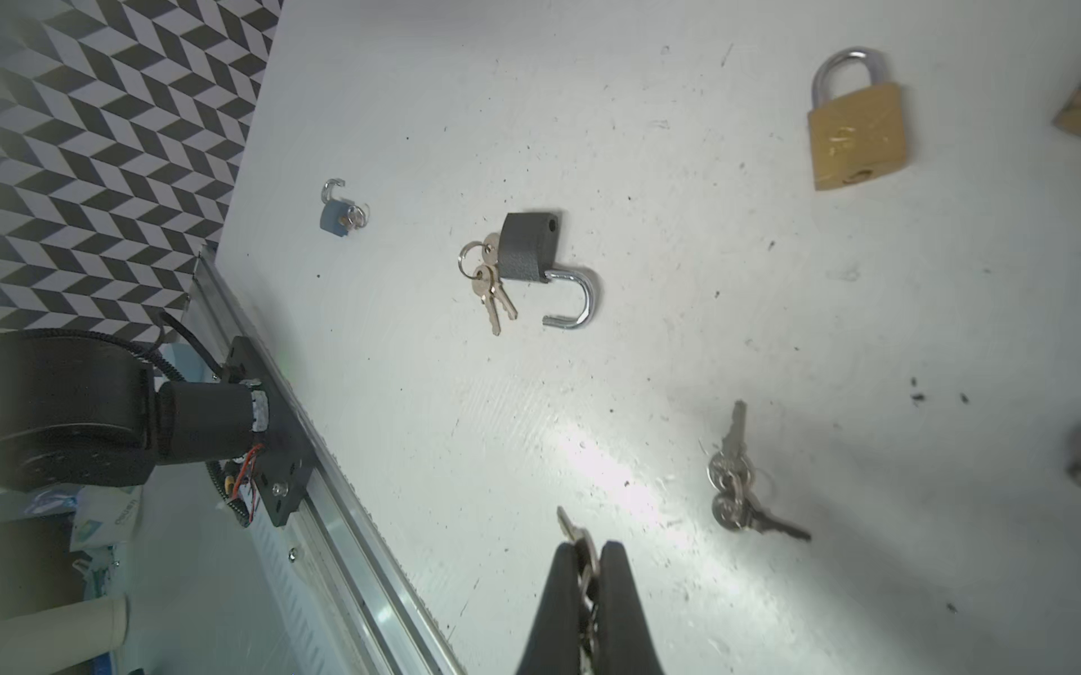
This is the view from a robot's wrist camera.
- Sweeping your gaze up the frame from its lower edge, which would you notice first, the brass padlock or the small key at (565, 521)?
- The small key.
- If the arm slides the small key at (565, 521) to the right in the image, does that move it toward or away from the brass padlock?
- Toward.
- If a bug swapped left and right in a detector, which object would it wrongly call the right one, the brass padlock or the small key at (565, 521)?
- The small key.
